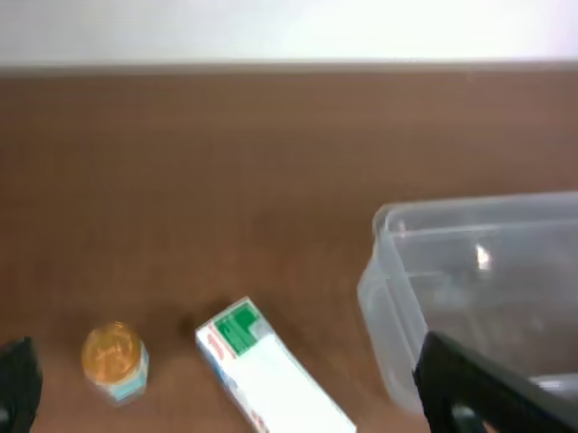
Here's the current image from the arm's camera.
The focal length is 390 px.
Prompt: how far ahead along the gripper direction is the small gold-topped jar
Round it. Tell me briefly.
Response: 5 in forward.

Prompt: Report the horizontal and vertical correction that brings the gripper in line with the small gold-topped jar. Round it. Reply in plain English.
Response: 3 in to the left and 5 in down to line up with the small gold-topped jar.

